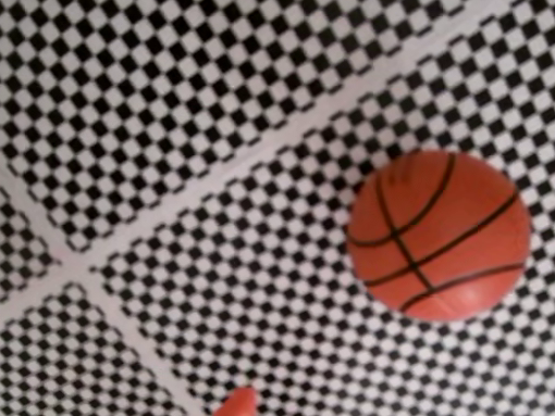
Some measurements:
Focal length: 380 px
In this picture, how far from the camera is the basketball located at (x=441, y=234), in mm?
114 millimetres
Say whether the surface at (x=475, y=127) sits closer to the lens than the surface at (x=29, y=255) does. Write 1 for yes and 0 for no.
1
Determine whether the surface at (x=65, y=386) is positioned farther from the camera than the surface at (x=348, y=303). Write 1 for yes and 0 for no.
1
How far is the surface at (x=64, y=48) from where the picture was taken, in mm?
168 millimetres
